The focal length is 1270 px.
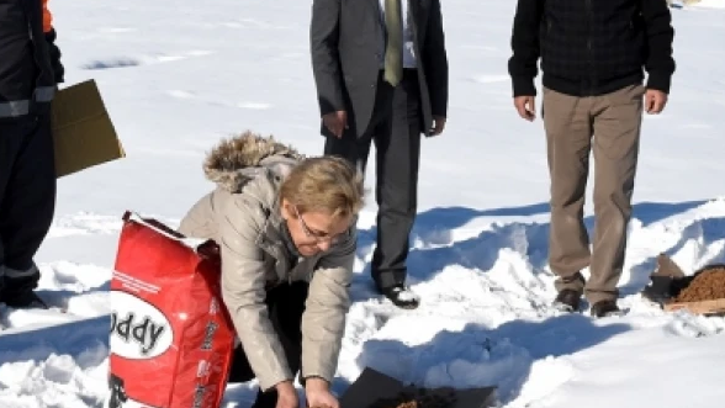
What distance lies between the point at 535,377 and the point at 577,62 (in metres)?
1.49

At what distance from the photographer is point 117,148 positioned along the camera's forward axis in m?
5.24

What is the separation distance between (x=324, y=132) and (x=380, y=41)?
17.7 inches

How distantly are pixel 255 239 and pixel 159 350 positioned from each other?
468 millimetres

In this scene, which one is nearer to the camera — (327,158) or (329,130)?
(327,158)

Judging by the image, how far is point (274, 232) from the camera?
3714 mm

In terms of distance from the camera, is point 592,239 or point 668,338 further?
point 592,239

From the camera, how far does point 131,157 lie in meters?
8.42

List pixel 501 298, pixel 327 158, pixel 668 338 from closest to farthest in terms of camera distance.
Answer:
pixel 327 158 < pixel 668 338 < pixel 501 298

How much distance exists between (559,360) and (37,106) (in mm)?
2245

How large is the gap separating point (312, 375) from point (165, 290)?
503 millimetres

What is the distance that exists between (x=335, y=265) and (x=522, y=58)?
210 centimetres

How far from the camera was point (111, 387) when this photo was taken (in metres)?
3.95

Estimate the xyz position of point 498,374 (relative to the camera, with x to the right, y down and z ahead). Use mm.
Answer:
(489, 613, 4659)

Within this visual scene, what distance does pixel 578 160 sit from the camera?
5548 millimetres

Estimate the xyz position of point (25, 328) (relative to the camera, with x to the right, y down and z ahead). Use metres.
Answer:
(-1.35, 0.50, 5.01)

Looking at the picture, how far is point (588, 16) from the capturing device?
5.34 m

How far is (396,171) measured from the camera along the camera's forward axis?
555 centimetres

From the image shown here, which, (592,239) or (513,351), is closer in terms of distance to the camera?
(513,351)

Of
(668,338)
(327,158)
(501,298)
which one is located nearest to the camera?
(327,158)

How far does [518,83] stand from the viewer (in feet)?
18.4

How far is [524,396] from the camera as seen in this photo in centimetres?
445

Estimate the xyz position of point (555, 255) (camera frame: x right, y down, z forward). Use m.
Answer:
(0.84, 0.23, 5.66)
